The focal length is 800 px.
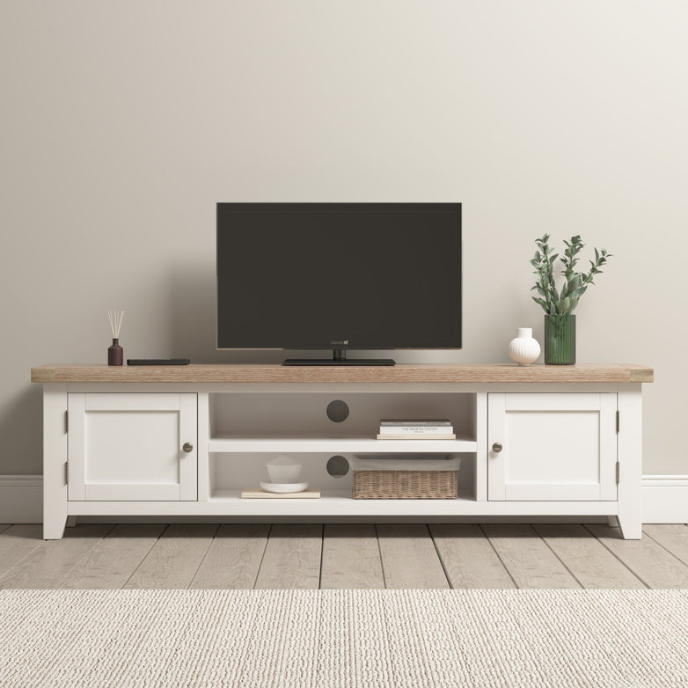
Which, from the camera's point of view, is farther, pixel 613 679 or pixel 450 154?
pixel 450 154

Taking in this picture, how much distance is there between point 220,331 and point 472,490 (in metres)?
1.12

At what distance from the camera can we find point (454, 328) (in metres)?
3.01

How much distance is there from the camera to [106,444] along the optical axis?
2885 millimetres

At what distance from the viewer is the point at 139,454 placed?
2.88 metres

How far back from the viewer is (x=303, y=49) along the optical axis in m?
3.20

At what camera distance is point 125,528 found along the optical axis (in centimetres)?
308

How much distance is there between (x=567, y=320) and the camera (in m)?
3.01

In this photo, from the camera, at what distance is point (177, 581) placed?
2.39 meters

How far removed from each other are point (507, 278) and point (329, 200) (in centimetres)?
78

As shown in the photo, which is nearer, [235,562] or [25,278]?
[235,562]

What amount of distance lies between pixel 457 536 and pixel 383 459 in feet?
1.29

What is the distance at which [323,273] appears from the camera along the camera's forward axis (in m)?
3.01

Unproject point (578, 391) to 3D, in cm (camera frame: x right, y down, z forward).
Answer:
(84, 17, 287)

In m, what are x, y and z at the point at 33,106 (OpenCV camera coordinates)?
(-1.24, -0.95, 3.21)

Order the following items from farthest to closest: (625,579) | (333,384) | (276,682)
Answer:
(333,384) → (625,579) → (276,682)

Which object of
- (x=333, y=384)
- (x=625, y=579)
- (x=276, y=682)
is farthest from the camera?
(x=333, y=384)

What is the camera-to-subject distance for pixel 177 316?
3.23 metres

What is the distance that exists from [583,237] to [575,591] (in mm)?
1501

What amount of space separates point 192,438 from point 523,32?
205 centimetres

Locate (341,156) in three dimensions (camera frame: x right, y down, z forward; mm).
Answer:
(-9, -752, 3207)

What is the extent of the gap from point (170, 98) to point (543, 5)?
60.5 inches
